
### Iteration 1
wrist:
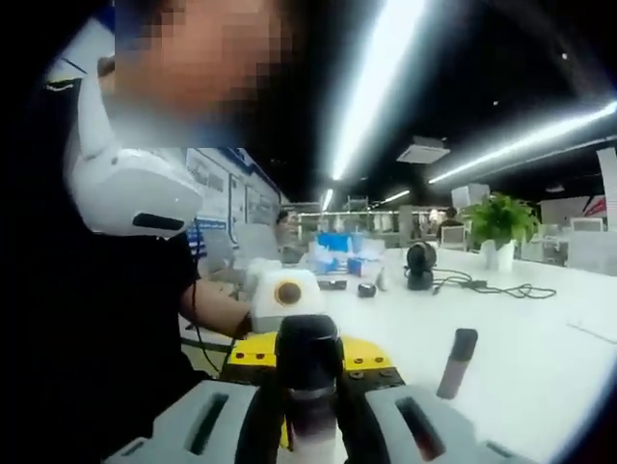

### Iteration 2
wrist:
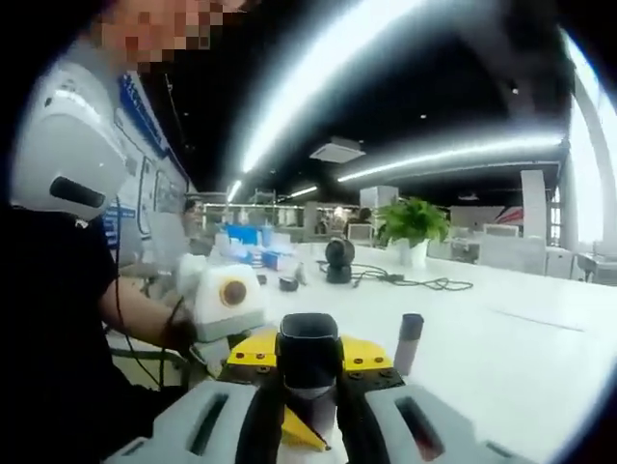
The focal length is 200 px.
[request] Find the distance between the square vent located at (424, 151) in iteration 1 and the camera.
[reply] about 3.06 metres
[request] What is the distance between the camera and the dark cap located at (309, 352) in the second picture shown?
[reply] about 0.09 metres
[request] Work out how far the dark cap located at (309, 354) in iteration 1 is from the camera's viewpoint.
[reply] about 0.08 metres
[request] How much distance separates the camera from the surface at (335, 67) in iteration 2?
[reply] about 1.61 metres
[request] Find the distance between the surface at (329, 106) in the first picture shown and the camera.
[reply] about 2.28 metres
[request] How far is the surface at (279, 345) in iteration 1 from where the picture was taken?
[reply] about 0.09 metres
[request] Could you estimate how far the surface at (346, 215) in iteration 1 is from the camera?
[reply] about 5.34 metres
